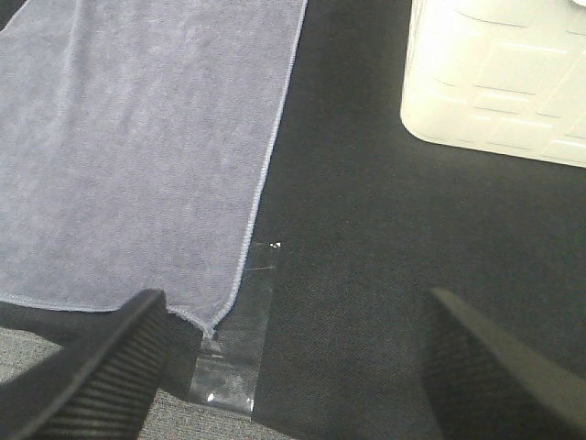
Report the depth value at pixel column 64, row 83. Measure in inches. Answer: about 17.4 inches
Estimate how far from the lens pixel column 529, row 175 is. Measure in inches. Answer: about 15.8 inches
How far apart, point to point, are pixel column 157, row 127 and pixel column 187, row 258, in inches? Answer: about 5.3 inches
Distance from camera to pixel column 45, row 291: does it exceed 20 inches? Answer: no
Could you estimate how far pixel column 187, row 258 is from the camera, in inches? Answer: about 14.0 inches
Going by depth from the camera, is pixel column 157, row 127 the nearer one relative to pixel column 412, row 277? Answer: no
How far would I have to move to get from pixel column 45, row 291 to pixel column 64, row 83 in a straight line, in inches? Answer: about 8.3 inches
